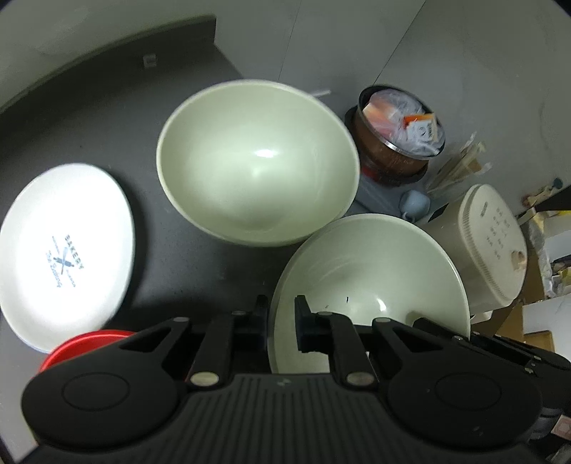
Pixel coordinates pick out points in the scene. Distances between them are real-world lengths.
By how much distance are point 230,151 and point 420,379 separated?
22.3 cm

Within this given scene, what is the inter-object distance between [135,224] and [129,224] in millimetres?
11

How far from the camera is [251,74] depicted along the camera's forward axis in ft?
1.45

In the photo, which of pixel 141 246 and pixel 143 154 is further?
pixel 143 154

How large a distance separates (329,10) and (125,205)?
48.5cm

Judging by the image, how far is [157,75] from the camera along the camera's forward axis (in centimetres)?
26.5

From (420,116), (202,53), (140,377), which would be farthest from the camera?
(420,116)

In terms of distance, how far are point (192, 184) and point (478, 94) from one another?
67.9 centimetres

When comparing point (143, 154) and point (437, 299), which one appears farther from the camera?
point (143, 154)

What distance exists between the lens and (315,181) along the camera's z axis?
0.21 m

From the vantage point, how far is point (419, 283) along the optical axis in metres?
0.18

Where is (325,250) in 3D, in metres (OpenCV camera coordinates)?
(0.028, 0.009, 0.176)

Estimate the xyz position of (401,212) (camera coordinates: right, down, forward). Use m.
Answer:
(0.271, -0.056, 0.565)

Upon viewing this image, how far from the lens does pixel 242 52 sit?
1.237 ft

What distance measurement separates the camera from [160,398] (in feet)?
0.16

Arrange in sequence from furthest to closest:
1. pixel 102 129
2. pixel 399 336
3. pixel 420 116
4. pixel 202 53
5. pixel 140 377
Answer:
pixel 420 116
pixel 202 53
pixel 102 129
pixel 399 336
pixel 140 377

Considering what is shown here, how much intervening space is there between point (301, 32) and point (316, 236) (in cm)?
44.9

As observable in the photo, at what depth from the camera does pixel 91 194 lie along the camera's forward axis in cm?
18.8

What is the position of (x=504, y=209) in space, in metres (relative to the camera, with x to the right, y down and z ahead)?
(0.379, -0.048, 0.338)

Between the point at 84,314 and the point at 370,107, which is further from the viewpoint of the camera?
the point at 370,107

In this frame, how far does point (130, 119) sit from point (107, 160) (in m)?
0.06

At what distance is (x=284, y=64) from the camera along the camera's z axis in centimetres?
46.1

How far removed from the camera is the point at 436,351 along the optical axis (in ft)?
0.21
